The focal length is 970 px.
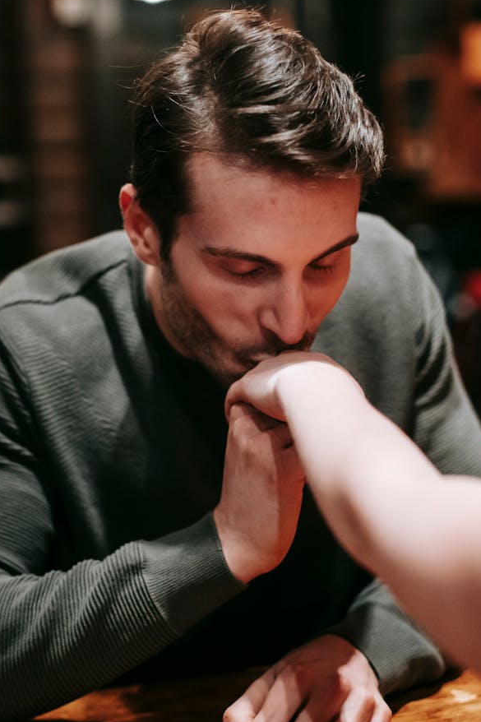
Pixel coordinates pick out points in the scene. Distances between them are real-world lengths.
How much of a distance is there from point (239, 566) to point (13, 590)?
256 mm

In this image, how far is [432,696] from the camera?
3.70 ft

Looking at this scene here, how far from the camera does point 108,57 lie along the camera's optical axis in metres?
5.15

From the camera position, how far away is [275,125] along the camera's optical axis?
1038 mm

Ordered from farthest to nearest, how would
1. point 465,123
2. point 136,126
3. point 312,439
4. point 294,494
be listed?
point 465,123
point 136,126
point 294,494
point 312,439

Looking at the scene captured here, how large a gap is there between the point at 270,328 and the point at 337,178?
0.18 metres

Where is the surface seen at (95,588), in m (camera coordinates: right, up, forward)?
(-0.15, -0.24, 1.02)

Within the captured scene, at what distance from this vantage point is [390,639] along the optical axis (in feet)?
3.68

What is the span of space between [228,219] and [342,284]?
0.17 m

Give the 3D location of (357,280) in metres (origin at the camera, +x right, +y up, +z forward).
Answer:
(0.17, 0.11, 1.39)

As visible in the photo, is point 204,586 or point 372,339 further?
point 372,339

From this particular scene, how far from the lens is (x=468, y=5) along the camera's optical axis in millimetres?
6052

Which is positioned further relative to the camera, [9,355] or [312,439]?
[9,355]

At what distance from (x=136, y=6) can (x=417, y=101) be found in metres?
1.96

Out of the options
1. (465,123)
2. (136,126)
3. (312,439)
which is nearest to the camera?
(312,439)

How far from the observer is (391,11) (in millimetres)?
6237

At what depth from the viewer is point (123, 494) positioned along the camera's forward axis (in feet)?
4.07

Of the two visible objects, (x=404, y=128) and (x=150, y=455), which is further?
(x=404, y=128)

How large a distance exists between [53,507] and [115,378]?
18 cm

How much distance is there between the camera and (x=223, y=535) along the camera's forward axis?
1014 millimetres

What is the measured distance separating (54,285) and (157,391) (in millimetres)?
212

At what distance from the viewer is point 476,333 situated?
6.40 ft

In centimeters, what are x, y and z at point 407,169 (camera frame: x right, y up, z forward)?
(105, 121, 617)
